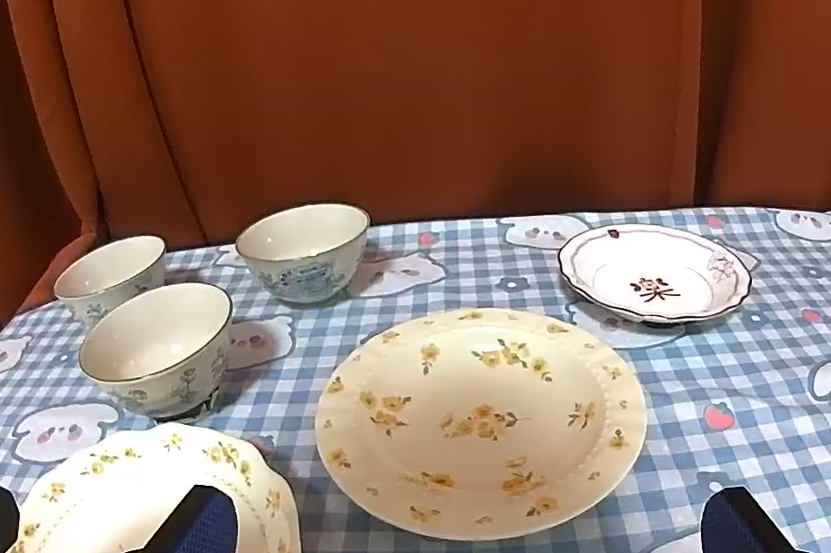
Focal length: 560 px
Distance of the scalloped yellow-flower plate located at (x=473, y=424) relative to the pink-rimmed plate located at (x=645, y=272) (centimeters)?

Approximately 25.9cm

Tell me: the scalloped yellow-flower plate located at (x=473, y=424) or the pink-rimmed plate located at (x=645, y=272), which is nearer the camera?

The scalloped yellow-flower plate

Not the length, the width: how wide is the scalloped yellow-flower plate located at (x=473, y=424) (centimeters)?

Approximately 20.3cm

